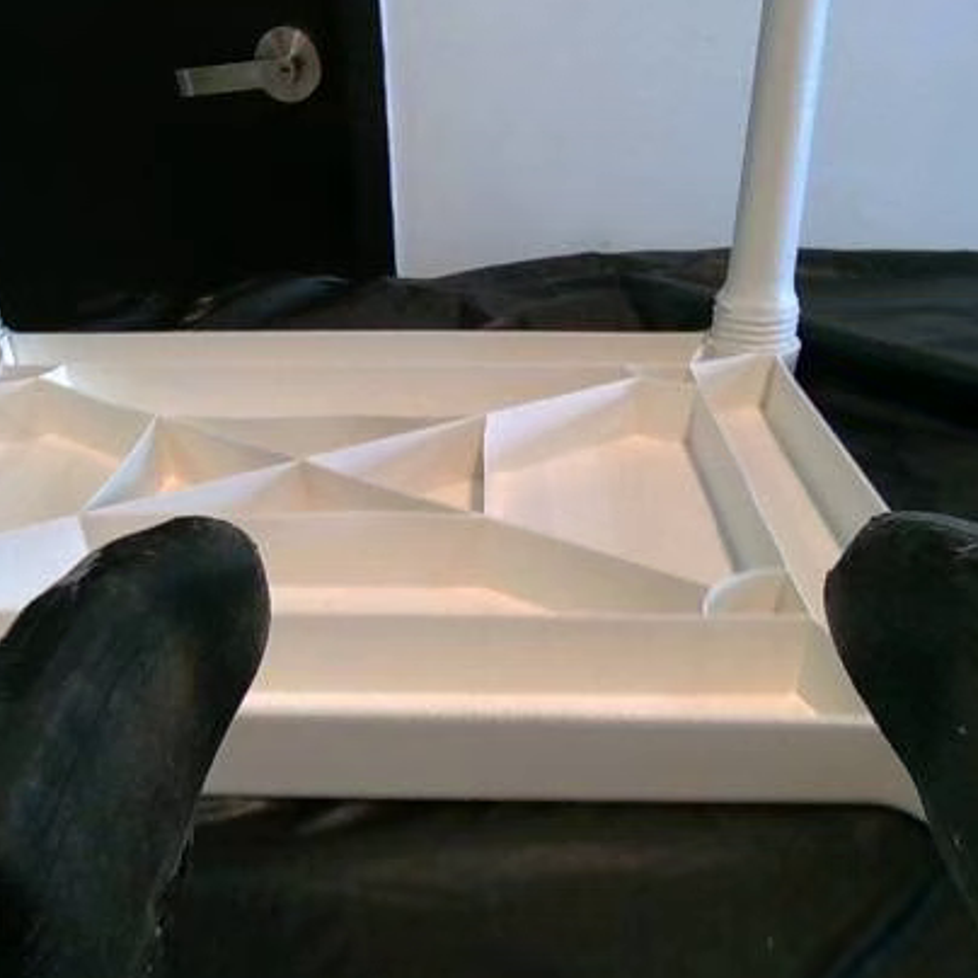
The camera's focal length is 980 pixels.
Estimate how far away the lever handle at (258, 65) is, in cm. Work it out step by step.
Physical size ≈ 9.5 cm
Endpoints: (197, 65), (320, 65)
Size in the image = 320 - 197 = 123 px
Depth = focal length × physical size / size in the image = 980 × 9.5 / 123 = 75.7 cm
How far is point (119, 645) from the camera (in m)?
0.074
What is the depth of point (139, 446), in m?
0.426
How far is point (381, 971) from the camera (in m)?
0.246
